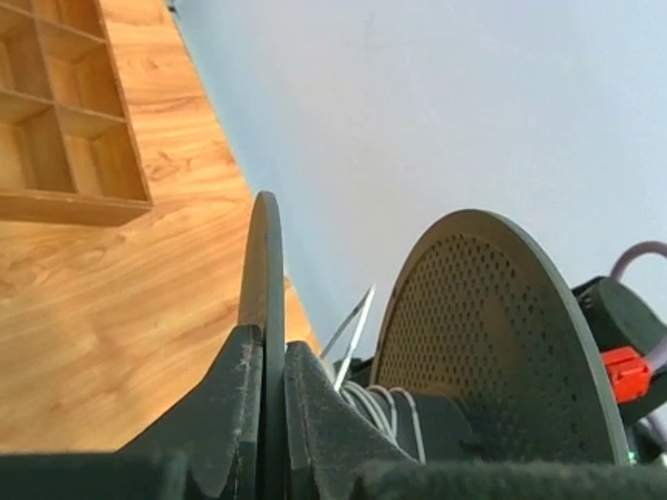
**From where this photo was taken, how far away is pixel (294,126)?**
0.905m.

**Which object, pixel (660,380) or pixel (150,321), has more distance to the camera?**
Pixel (150,321).

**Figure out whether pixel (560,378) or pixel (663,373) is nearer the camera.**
Pixel (560,378).

